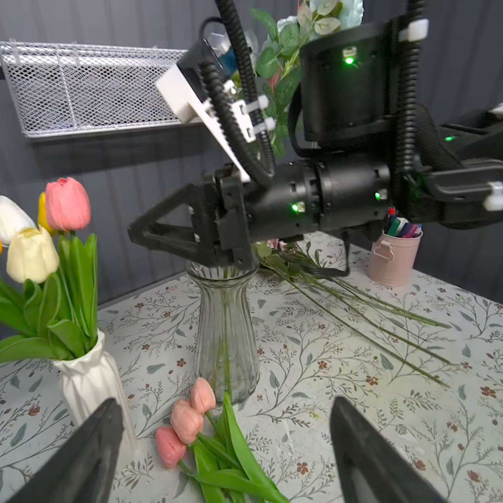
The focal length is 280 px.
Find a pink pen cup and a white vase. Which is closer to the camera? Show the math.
Pink pen cup: at (392, 259), depth ~ 62.7 cm
White vase: at (90, 383), depth ~ 29.2 cm
Comparison: 29.2 < 62.7
Closer: white vase
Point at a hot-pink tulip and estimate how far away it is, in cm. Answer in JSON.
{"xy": [65, 196], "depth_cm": 23.0}
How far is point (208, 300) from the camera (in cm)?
35.5
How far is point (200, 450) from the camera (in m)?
0.349
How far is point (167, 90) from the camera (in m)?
0.194
